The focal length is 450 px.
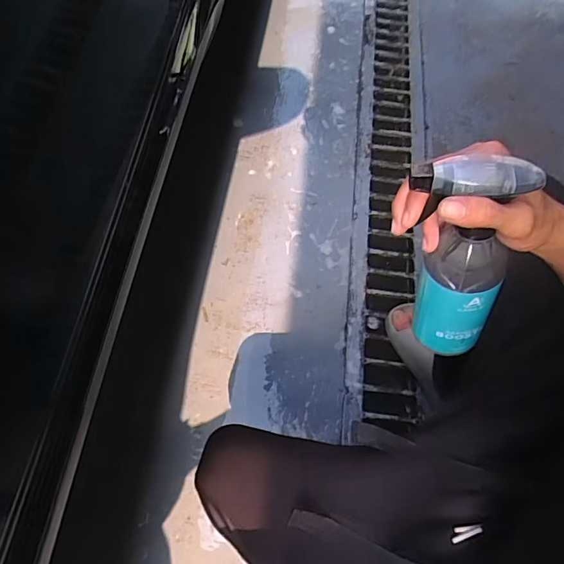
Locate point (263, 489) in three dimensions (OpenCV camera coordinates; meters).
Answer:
(-0.023, 0.249, 0.547)

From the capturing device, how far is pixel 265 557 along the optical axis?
1.751 ft

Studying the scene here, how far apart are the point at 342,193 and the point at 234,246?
30.0cm

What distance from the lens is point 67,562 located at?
706mm

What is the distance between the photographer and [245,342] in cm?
91.0

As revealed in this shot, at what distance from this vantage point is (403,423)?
2.786ft

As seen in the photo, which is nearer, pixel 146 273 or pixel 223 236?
pixel 223 236

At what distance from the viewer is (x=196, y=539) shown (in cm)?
75.4

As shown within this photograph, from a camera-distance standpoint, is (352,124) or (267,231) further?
(352,124)

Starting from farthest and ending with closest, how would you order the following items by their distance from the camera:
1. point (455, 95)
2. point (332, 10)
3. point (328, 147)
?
point (332, 10) > point (455, 95) > point (328, 147)

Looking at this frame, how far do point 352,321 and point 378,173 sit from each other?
0.413m

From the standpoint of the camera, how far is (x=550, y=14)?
1469mm

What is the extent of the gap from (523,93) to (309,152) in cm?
66.3

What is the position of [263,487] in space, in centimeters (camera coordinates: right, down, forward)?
(-2.2, 24.8, 54.7)

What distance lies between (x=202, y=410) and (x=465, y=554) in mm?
501

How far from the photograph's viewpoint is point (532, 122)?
1.211m

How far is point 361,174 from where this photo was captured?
3.691 ft

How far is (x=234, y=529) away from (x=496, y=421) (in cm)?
33.5

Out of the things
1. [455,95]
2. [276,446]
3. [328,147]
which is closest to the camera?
[276,446]

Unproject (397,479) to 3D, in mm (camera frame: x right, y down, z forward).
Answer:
(134, 229, 526)

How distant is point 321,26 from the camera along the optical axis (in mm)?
1446

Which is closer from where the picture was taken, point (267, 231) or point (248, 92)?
point (267, 231)

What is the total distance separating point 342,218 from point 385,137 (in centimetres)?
29.9
